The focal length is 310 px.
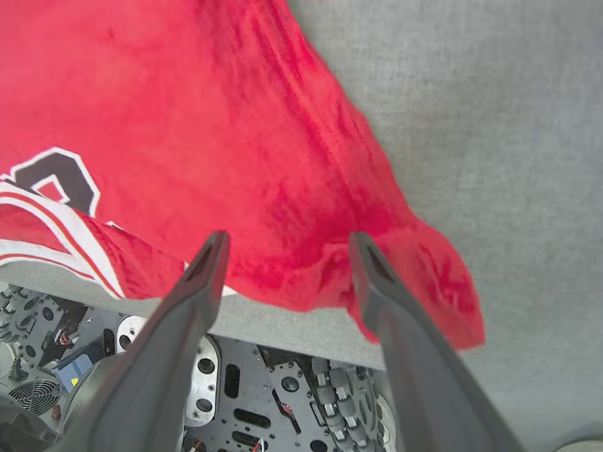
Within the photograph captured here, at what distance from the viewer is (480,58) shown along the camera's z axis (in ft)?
0.431

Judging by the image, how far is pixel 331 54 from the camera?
0.140 meters

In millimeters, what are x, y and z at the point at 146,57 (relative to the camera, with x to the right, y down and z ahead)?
(-75, -82, 142)

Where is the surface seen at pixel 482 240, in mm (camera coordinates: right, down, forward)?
(87, 7, 151)

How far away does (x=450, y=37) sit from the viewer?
13.1 cm

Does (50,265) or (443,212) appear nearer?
(443,212)

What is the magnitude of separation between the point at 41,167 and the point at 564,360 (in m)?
0.305

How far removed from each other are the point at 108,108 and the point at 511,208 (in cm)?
20.4

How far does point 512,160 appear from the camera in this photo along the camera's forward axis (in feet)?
0.458

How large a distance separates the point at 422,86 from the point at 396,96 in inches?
0.45

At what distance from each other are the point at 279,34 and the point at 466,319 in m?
0.160

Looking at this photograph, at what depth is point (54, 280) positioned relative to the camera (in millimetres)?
227

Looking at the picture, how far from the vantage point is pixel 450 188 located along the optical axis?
0.147m

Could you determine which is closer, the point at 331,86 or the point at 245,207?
the point at 331,86

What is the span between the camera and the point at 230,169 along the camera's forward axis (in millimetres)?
154

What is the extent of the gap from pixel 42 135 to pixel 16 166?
0.029 metres

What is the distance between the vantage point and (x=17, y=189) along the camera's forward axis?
184mm

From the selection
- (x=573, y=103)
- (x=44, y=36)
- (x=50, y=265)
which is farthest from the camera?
(x=50, y=265)

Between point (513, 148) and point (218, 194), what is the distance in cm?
13.9

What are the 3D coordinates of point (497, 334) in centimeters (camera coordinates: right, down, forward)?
(10.2, 5.6, 16.4)

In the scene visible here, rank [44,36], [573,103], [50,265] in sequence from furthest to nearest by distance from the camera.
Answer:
[50,265] > [44,36] > [573,103]

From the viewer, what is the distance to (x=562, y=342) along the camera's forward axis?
158 millimetres

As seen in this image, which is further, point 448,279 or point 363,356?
point 363,356
